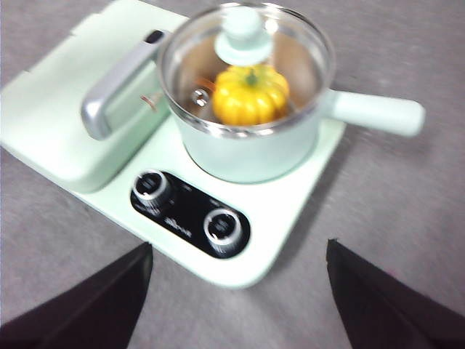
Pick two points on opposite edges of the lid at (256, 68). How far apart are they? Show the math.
Physical size: about 15.4 cm
Endpoints: (158, 66), (332, 70)
Size in pixels = sqrt((332 - 158)^2 + (70 - 66)^2) = 174 px
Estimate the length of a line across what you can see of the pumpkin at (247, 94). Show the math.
Physical size: about 7.8 cm
Endpoints: (213, 96), (288, 93)
Size in pixels = sqrt((288 - 213)^2 + (96 - 93)^2) = 75 px
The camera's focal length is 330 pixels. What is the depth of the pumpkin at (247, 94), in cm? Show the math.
Depth = focal length * physical size / size in pixels = 330 * 7.8 / 75 = 34.3 cm
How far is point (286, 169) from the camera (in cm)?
32.7
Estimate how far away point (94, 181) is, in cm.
32.9
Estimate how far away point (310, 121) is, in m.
0.282
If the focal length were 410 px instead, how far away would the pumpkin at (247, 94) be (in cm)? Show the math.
Depth = focal length * physical size / size in pixels = 410 * 7.8 / 75 = 42.6 cm
